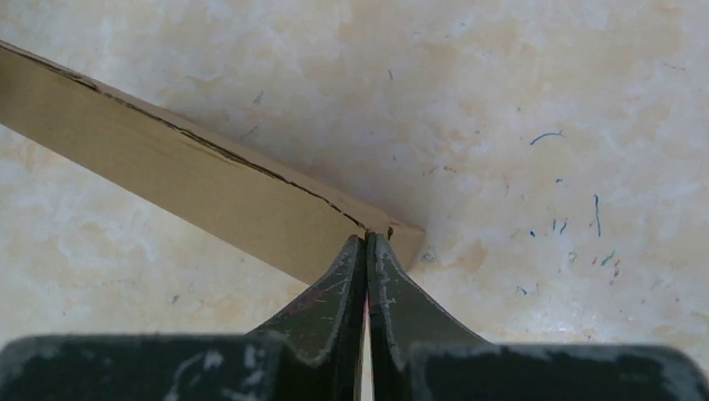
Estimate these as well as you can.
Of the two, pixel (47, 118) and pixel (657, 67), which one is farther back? Pixel (657, 67).
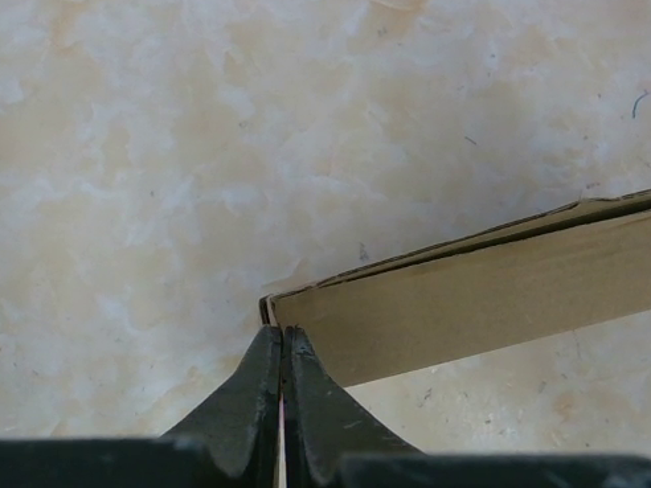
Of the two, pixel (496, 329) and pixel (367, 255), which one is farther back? Pixel (367, 255).
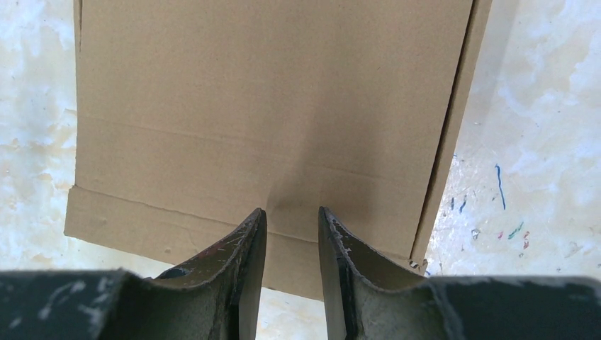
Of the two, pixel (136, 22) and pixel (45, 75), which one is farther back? Pixel (45, 75).
